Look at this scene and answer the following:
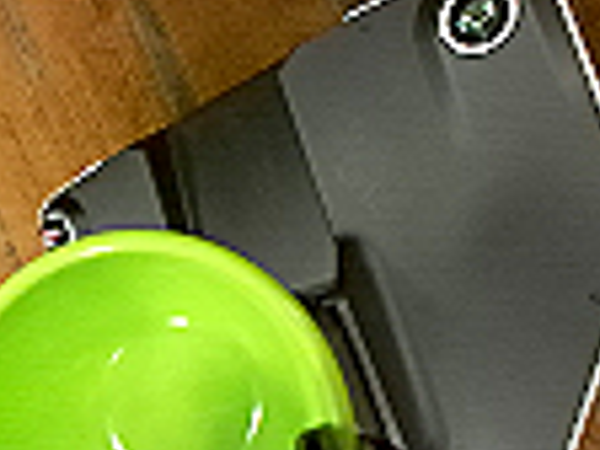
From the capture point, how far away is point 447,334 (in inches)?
17.25

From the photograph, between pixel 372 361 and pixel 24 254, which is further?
pixel 24 254

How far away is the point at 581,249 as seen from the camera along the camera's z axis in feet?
1.288

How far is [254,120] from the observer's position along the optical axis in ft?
1.758

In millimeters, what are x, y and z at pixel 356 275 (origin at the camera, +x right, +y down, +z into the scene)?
(51, 47, 447)

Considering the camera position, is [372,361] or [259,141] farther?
[259,141]

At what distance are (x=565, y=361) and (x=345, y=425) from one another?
14.25 inches

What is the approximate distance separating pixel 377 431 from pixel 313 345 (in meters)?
0.317

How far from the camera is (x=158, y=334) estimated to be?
0.534 ft

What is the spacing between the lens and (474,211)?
420 millimetres

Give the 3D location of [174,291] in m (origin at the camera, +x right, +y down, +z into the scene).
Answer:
(-0.041, 0.022, 0.154)

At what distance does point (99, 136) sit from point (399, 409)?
2.505 feet

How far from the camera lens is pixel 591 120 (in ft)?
1.233

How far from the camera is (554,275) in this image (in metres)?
0.406

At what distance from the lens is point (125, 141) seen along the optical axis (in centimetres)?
90.0

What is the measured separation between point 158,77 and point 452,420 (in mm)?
709

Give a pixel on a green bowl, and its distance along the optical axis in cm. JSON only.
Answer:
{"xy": [141, 366], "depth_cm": 16.3}

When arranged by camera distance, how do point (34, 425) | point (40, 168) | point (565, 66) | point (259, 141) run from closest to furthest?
point (34, 425) → point (565, 66) → point (259, 141) → point (40, 168)
